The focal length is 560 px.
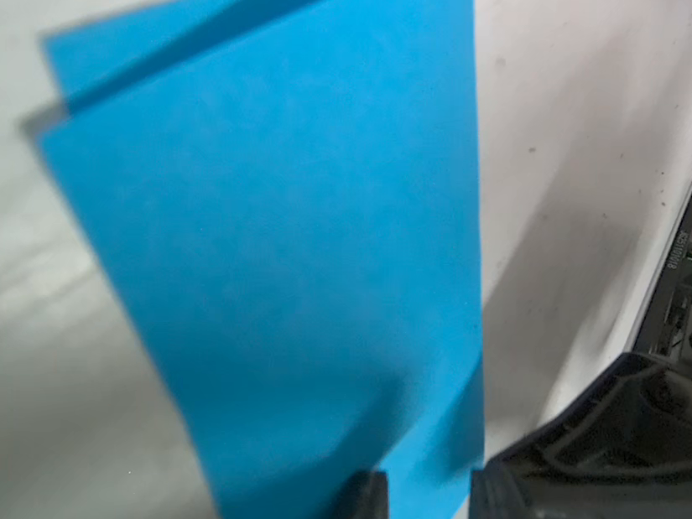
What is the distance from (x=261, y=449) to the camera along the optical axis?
8.1cm

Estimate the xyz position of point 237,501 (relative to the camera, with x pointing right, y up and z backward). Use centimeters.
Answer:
(-1.3, -2.9, -8.1)

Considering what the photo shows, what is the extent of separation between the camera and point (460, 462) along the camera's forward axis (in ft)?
0.467

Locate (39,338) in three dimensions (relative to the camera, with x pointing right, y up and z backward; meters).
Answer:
(-0.025, -0.006, -0.053)

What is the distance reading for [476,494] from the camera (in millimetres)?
96

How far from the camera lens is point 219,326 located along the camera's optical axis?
0.068 metres

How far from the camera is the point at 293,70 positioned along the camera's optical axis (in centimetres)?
5.9

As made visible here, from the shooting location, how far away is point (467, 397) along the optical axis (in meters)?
0.135

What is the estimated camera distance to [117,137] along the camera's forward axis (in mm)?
49

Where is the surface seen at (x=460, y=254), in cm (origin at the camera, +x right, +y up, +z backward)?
(2.3, 0.1, -11.0)

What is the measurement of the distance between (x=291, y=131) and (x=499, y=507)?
0.062m

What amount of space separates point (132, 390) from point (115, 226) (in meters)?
0.018

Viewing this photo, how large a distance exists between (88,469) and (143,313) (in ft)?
0.050

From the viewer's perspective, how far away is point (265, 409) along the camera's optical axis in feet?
0.260

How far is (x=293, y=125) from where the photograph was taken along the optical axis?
0.062 metres

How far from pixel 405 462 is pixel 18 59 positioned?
97 millimetres
